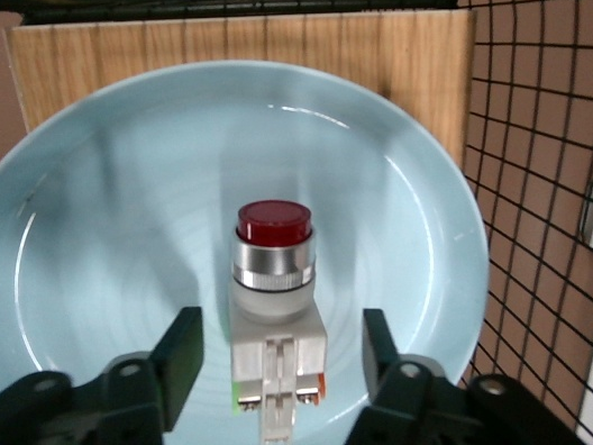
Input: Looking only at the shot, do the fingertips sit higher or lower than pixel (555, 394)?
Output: Higher.
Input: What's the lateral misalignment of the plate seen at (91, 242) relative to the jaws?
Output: 6.3 cm to the left.
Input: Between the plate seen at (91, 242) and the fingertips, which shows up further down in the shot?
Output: The fingertips.
